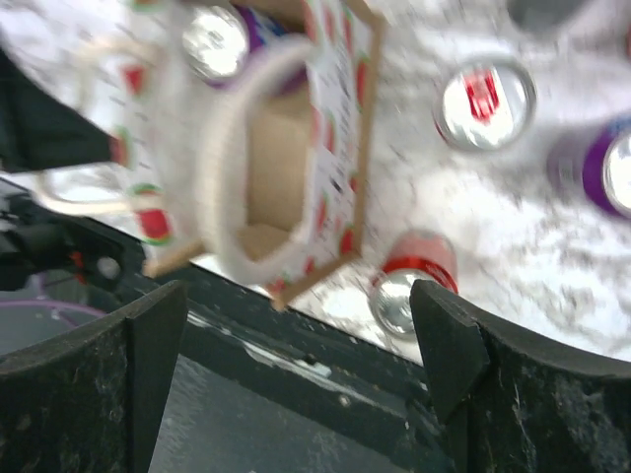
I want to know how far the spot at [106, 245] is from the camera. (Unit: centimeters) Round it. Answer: 49
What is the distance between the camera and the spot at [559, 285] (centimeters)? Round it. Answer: 34
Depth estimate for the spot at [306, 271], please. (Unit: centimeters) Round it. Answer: 28
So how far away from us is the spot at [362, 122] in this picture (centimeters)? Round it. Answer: 34
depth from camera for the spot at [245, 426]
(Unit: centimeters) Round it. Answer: 49
